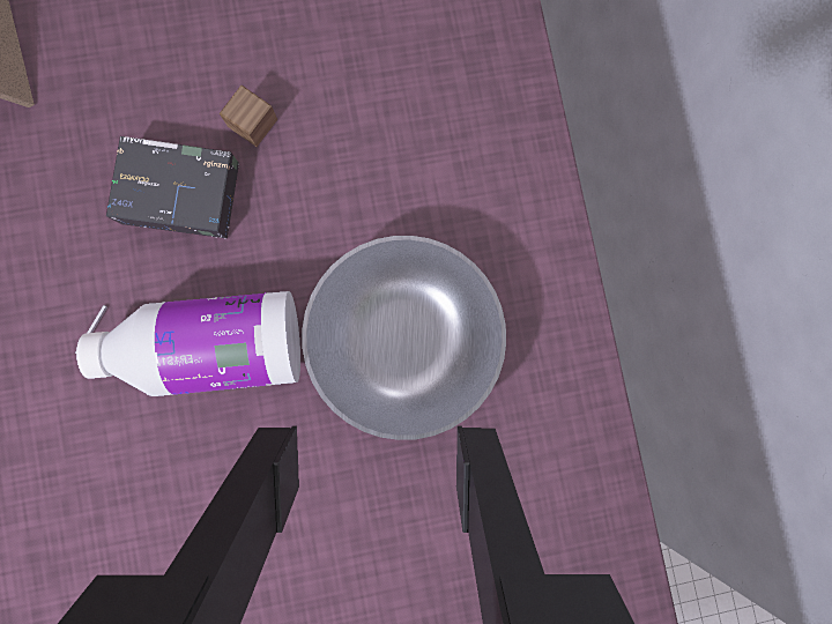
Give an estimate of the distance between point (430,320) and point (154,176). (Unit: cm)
21.7
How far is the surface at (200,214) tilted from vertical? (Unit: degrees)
90
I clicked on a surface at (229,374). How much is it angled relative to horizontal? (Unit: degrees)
45
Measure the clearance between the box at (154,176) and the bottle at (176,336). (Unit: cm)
4.7
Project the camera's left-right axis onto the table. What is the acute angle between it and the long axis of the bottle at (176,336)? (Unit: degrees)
6
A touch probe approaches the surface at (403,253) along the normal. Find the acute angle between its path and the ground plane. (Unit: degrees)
32
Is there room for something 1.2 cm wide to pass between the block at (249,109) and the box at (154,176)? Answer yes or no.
yes
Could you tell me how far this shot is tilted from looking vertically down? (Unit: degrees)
6
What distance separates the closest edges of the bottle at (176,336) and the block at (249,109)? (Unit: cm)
11.3
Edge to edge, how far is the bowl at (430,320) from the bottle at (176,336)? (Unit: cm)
0.7
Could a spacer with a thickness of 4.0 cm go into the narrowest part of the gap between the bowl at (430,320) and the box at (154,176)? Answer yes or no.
yes
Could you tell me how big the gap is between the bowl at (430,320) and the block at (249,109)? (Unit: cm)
11.1
